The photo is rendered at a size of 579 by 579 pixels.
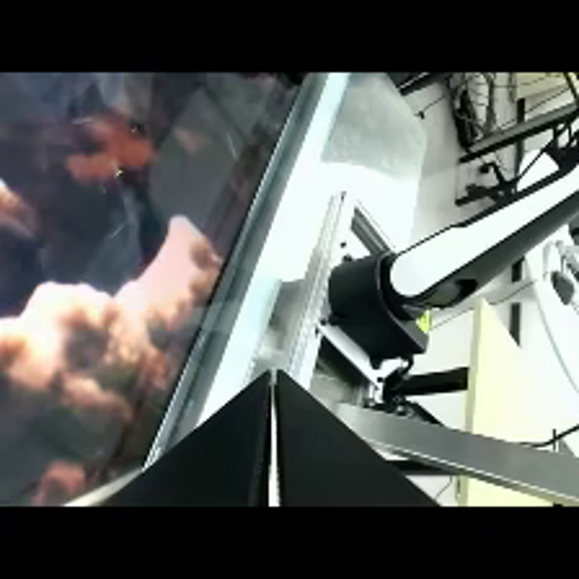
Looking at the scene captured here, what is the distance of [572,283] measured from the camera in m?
1.618

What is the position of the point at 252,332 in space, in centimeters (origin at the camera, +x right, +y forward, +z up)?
(-1.9, 66.0, -3.5)

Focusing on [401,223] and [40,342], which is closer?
[40,342]

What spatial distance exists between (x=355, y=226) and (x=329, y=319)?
0.204m

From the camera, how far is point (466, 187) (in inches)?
120.37

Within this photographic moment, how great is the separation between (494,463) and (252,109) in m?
0.492

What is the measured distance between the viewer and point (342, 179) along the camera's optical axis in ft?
2.916

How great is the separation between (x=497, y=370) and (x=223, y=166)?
634mm

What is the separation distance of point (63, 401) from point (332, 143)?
56.2cm

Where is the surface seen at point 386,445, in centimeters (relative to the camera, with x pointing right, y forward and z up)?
(10.5, 55.7, -13.2)

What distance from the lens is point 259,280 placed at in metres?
0.690

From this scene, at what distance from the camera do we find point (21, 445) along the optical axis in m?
0.449

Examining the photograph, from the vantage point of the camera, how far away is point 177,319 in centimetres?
60.2

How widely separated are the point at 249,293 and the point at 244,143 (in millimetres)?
187

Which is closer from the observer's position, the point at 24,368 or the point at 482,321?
the point at 24,368

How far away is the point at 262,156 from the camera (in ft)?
2.495

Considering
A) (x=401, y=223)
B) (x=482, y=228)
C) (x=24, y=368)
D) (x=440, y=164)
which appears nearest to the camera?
(x=24, y=368)

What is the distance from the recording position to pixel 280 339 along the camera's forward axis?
704 mm

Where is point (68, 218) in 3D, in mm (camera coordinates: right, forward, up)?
(-169, 520, 68)

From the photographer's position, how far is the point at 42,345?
0.479 m

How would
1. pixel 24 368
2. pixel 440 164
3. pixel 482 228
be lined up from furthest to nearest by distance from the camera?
pixel 440 164 → pixel 482 228 → pixel 24 368

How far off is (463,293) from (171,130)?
0.364m

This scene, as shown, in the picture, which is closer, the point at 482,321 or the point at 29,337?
the point at 29,337
